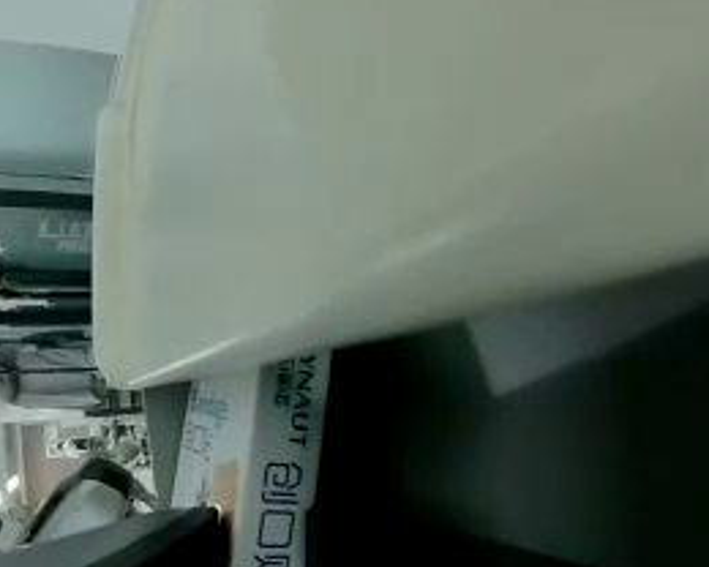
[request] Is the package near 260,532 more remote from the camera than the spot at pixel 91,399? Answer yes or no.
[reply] No.
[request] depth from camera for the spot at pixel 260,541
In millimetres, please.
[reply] Roughly 92 mm.
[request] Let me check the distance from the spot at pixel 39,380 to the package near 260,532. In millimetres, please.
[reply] Around 2890 mm, point to point.
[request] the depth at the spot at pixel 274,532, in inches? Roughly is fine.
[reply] Approximately 4 in.
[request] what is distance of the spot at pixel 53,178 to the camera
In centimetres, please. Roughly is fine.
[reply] That's 105 cm.
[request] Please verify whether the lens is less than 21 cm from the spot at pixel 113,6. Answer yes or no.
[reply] No.
